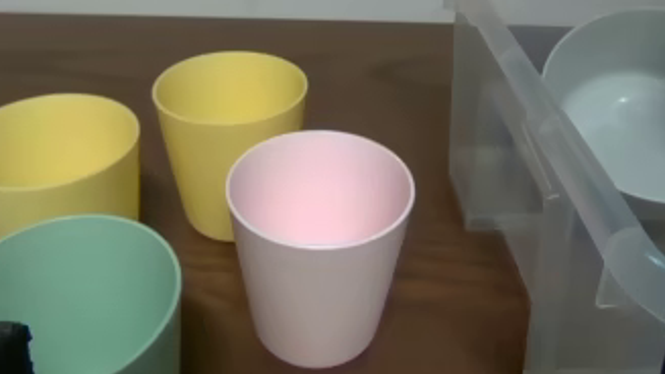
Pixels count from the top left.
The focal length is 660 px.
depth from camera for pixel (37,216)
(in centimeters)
around 26.5 centimeters
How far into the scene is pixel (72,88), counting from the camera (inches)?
around 19.0 inches
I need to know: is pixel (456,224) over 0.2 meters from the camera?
yes
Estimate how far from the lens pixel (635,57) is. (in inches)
around 14.6 inches
